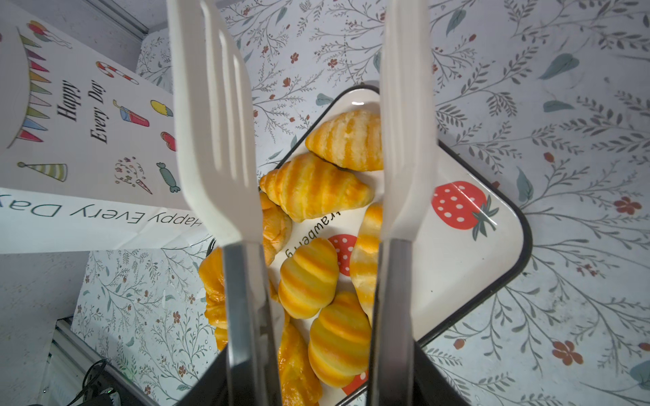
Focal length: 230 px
(1) How far ahead, along the approach direction, is the cream strawberry-print tray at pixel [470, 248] from the gripper fingers (cm)?
Solution: 12.0 cm.
(2) How far must the arm move sideways so the gripper is aligned with the cream strawberry-print tray (cm)?
Solution: Right by 15.2 cm.
